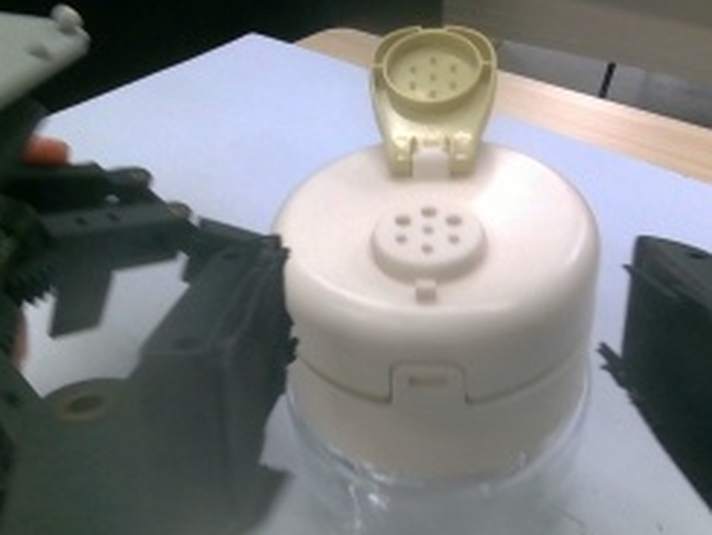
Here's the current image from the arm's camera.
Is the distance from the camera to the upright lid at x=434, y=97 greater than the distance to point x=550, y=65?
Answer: no
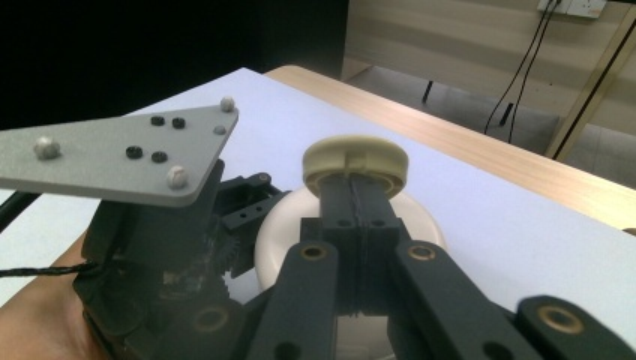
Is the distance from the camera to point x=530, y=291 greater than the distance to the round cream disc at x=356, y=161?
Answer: yes
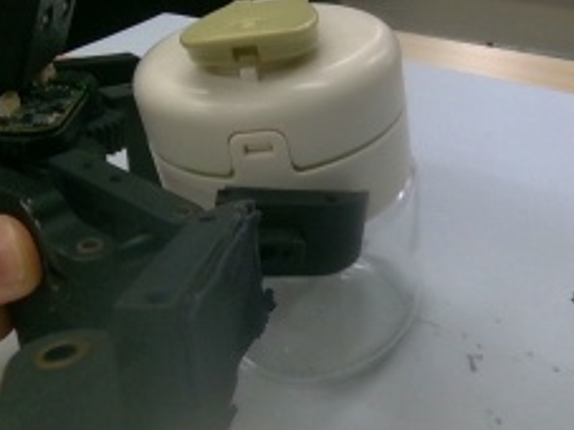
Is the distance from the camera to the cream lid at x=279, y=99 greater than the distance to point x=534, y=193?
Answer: no
